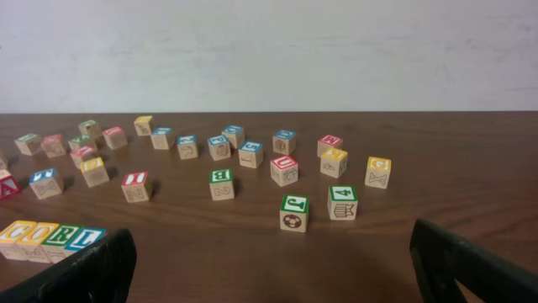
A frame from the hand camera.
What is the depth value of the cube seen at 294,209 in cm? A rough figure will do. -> 31 cm.
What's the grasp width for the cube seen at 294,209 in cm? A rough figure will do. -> That'd be about 3 cm.
